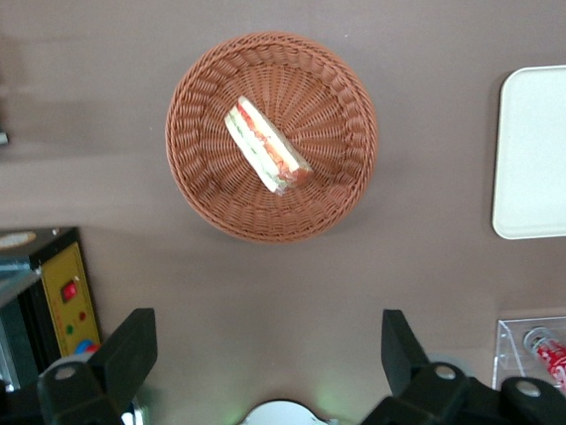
Q: I'm about to grab the basket. How wide is it, in inches? Reply in plain English.
A: To fit around the basket, the fingers should spread 11.5 inches.
Q: How far does the basket lie from the point of view of this shot, in inches? Reply in plain English.
A: The estimated depth of the basket from the camera is 22.6 inches.
